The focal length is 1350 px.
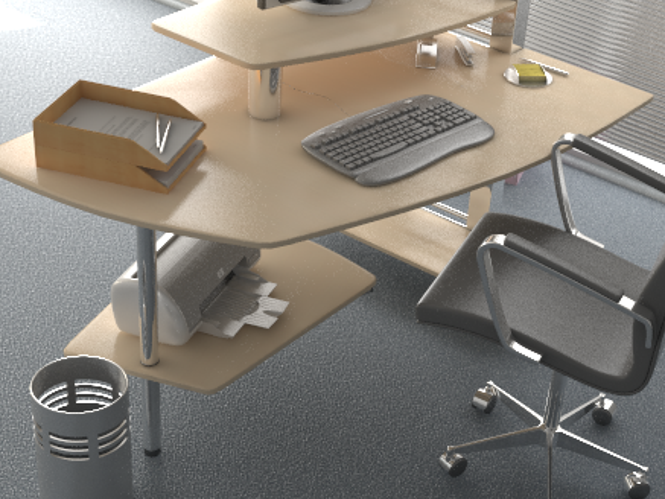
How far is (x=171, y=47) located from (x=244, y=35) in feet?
6.98

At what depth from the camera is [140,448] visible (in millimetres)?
3384

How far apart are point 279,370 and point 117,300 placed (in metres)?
0.59

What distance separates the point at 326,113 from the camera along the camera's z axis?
3376 millimetres

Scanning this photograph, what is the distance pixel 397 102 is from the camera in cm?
341

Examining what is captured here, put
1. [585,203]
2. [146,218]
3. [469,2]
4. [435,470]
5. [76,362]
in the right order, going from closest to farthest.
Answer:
1. [146,218]
2. [76,362]
3. [435,470]
4. [469,2]
5. [585,203]

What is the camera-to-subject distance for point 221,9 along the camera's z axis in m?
3.48

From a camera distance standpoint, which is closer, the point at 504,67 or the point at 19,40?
the point at 504,67

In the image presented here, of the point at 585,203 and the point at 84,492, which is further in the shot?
the point at 585,203

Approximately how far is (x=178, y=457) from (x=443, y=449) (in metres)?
0.67

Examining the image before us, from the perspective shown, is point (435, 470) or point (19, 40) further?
point (19, 40)

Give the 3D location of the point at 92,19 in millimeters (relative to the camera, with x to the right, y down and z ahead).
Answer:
(-960, -924, 5606)

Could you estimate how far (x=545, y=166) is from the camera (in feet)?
15.7

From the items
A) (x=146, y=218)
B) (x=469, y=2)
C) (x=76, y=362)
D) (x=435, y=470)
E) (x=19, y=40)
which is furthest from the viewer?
(x=19, y=40)

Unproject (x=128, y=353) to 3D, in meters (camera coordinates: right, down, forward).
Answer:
(-0.48, 0.25, 3.25)

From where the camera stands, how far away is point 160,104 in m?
3.15

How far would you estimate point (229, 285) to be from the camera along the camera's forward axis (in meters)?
3.49

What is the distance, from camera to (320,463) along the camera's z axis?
337 cm

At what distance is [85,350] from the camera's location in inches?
128

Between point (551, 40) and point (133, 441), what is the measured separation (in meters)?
2.22

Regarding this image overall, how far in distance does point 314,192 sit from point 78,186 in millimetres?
510

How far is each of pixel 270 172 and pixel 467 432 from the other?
91 centimetres

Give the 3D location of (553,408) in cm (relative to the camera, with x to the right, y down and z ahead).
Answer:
(54, 39, 329)
